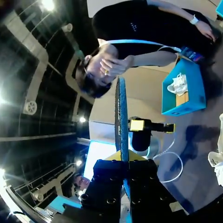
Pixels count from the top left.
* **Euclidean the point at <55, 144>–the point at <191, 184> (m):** 5.8
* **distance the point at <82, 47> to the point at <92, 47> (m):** 0.6
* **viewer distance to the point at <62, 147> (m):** 5.1
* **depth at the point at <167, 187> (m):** 0.5
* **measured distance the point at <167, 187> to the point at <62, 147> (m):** 5.9
